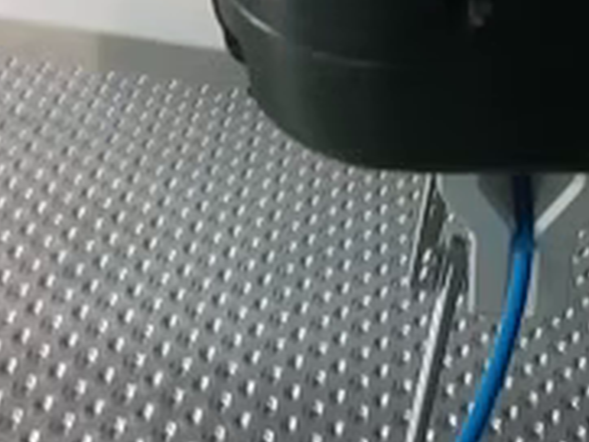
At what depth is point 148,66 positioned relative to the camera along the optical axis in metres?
0.695

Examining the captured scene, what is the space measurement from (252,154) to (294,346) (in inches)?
7.00

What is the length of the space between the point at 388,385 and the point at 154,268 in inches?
5.39

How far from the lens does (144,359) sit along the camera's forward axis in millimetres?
453

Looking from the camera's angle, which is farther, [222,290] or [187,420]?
[222,290]

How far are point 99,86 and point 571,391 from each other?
0.368 m

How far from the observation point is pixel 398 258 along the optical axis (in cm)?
53.7

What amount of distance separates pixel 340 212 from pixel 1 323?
7.56 inches

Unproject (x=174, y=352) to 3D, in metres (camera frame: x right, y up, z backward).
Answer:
(-0.054, -0.060, -0.459)

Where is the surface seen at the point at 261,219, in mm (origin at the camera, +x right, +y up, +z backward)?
(-18, 1, -555)

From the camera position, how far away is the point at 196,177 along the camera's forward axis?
0.586 metres

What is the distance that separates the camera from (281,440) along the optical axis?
16.43 inches

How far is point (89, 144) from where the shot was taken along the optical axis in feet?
1.982

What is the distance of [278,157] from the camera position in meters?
0.614

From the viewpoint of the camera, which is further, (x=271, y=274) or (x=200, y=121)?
(x=200, y=121)

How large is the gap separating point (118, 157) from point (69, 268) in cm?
10.9

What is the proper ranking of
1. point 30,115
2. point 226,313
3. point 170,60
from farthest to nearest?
point 170,60, point 30,115, point 226,313

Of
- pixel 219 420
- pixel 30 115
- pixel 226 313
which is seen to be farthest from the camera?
pixel 30 115

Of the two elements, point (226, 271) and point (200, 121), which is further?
point (200, 121)

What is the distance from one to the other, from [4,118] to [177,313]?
0.205m

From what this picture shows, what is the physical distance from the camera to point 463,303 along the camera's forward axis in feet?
1.658

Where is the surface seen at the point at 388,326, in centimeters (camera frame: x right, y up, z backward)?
(4.6, -5.2, -48.7)

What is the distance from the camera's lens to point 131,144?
0.608 meters
